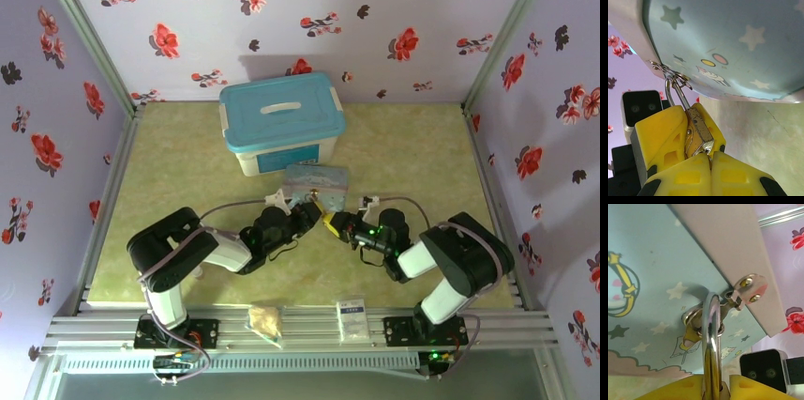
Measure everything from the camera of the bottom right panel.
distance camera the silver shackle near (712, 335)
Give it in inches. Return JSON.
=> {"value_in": 2.7}
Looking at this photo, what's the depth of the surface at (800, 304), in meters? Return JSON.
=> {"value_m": 0.616}
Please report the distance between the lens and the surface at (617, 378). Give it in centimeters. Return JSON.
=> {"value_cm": 15.5}
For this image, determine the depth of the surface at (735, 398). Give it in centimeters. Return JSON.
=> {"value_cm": 6.8}
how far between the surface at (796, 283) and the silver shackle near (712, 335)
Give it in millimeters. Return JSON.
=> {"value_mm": 639}
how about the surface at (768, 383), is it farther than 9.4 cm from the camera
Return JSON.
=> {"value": true}
